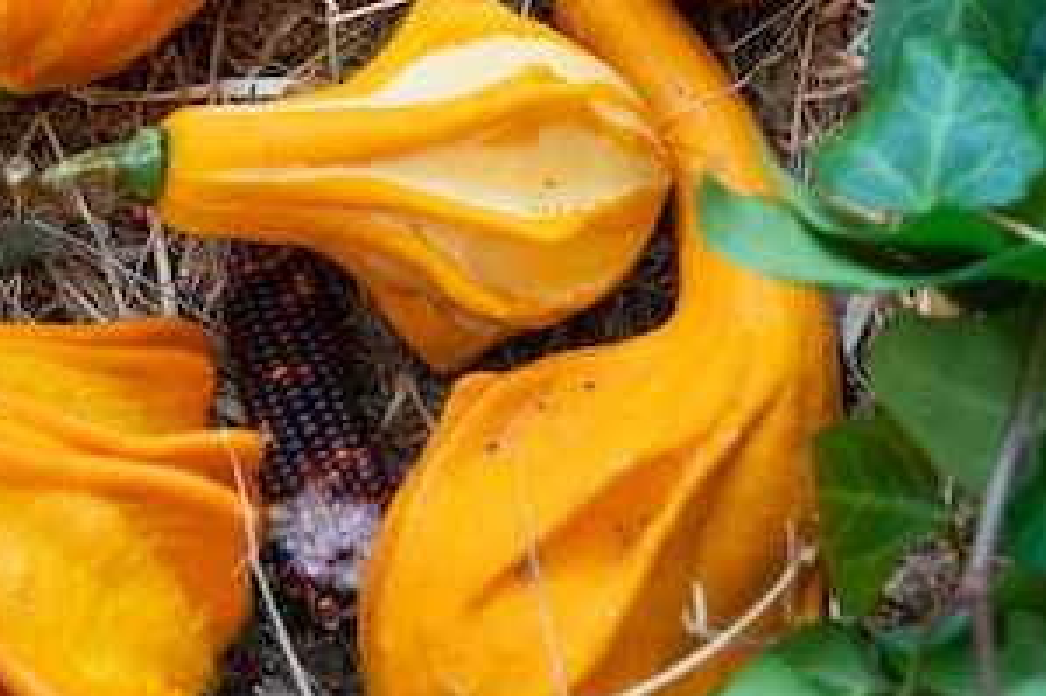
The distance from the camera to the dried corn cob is 83.6 centimetres.
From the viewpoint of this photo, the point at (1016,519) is 69.3 centimetres away.
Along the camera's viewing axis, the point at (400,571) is 78.7 centimetres out.
